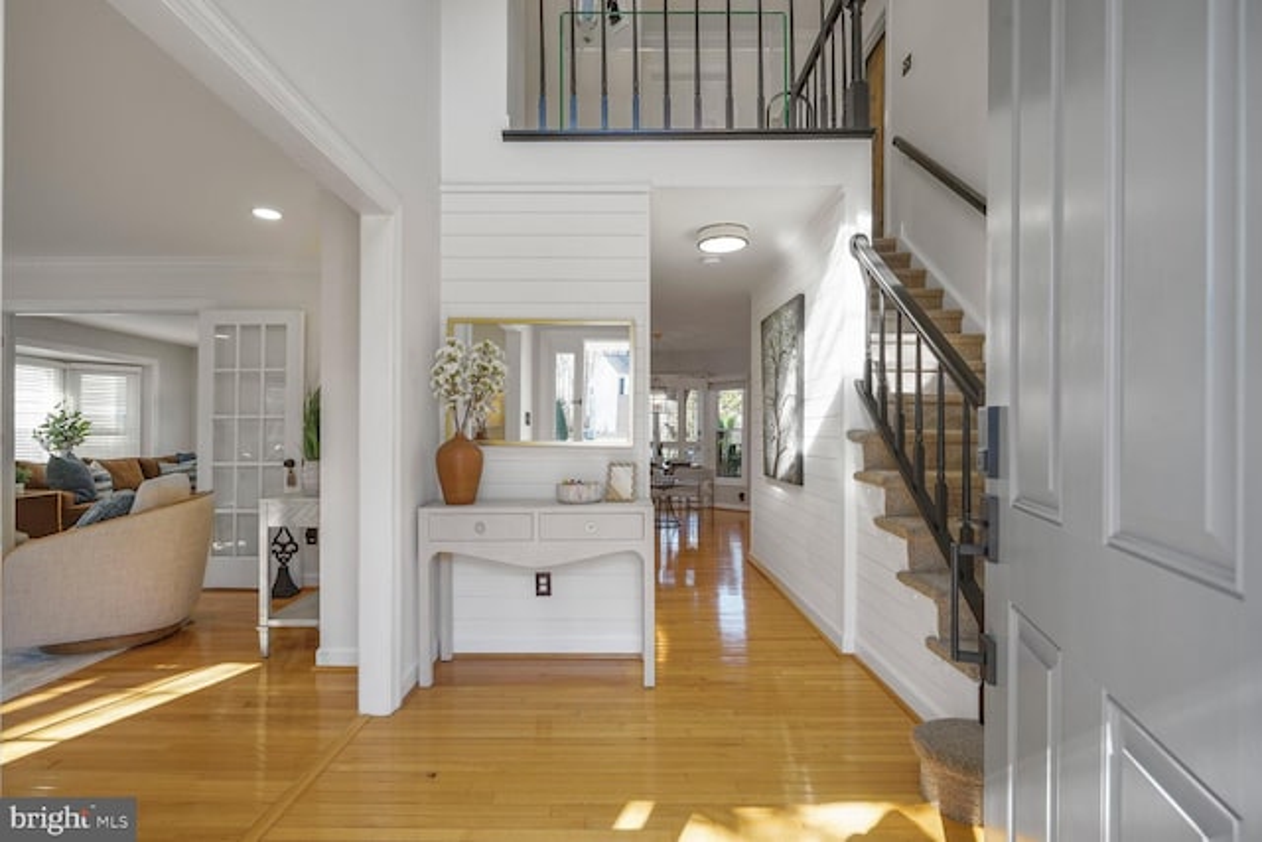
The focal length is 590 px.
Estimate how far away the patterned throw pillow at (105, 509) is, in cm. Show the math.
Edges: (75, 521), (133, 505)
Actual size ~ 35.4 cm
Size in the image = sqrt((133 - 75)**2 + (521 - 505)**2) = 60 px
Depth = focal length * actual size / size in the image = 590 * 35.4 / 60 = 348.1 cm
